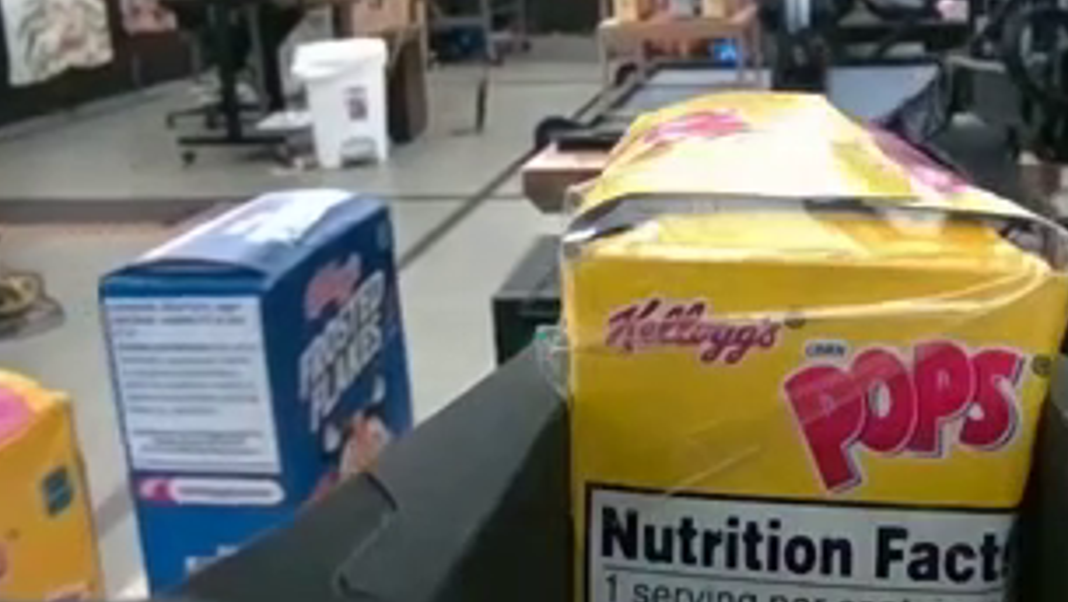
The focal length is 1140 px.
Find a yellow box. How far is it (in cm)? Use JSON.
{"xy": [814, 299], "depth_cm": 8.7}
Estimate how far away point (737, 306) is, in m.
0.087
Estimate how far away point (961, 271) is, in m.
0.088
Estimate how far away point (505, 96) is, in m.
6.390
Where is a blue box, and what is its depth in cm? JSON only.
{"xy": [253, 334], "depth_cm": 24.7}
